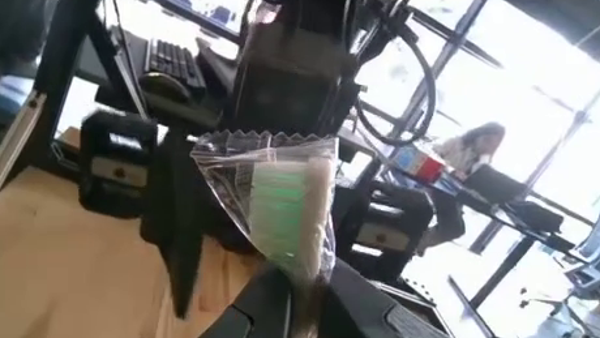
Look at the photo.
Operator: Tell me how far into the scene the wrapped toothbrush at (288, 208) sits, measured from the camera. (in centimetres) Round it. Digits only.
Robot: 10
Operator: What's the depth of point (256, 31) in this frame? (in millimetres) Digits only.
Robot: 206
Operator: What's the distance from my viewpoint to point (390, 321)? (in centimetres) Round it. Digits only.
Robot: 7
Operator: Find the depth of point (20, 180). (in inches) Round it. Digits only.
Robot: 20
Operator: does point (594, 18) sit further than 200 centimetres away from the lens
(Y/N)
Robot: Y
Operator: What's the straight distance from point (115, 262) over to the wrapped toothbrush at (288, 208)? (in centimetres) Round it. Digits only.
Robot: 45
